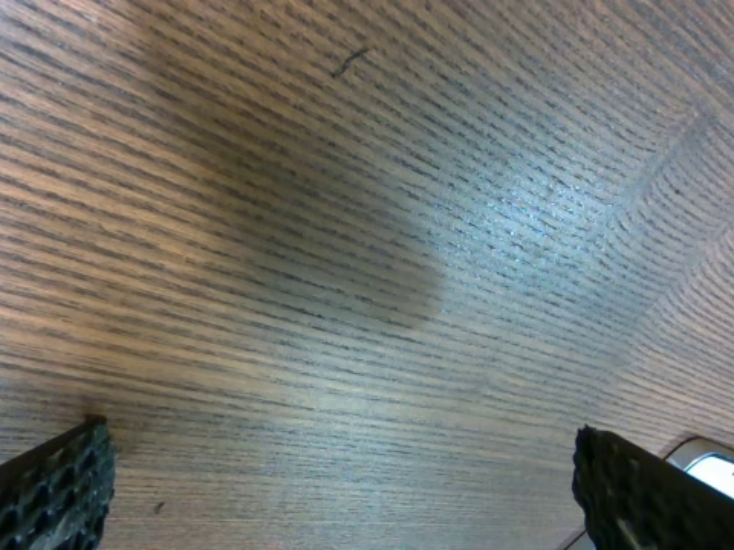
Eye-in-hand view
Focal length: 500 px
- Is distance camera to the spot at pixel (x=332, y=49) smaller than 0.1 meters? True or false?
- true
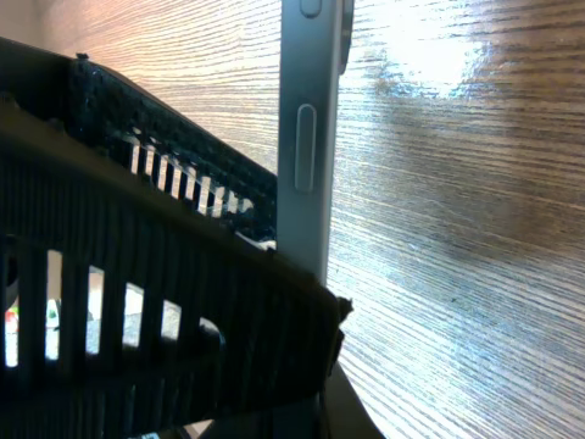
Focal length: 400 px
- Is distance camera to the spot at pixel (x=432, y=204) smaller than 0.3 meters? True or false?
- true
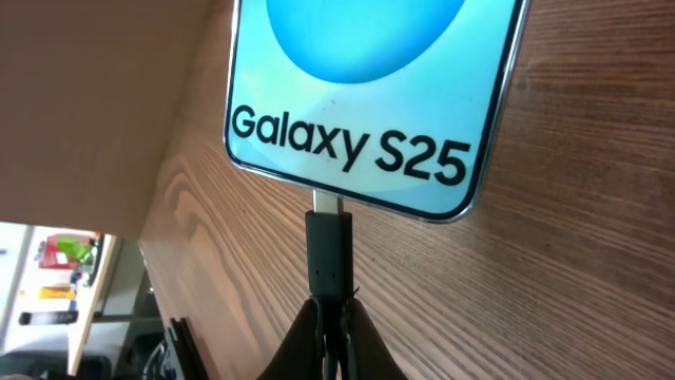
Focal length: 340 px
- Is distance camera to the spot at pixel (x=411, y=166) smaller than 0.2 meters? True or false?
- true
